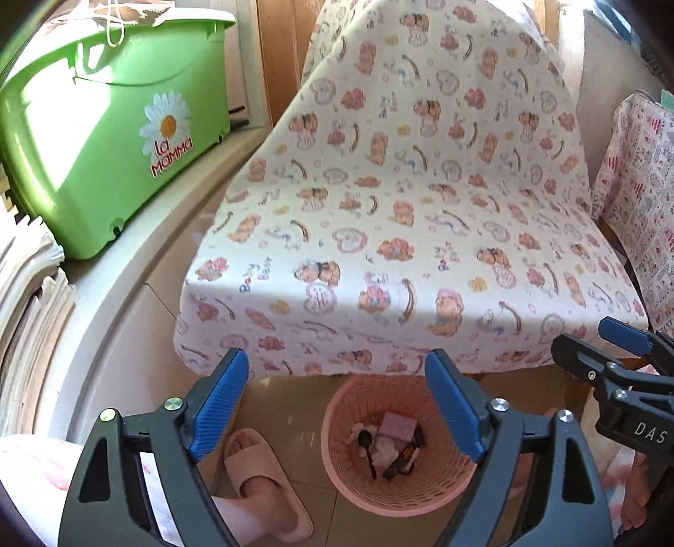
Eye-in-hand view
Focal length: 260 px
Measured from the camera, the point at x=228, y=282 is 20.5 centimetres away.
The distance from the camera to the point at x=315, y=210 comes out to 27.1 centimetres.
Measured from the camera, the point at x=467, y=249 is 22.4 centimetres away.
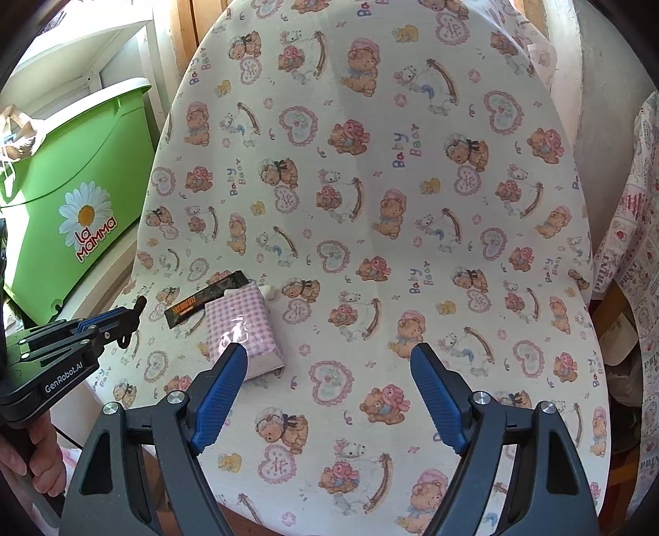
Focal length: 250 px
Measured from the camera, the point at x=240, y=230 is 26.5 centimetres away.
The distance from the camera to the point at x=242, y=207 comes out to 24.7 centimetres.
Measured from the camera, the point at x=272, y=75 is 15.6 centimetres away.
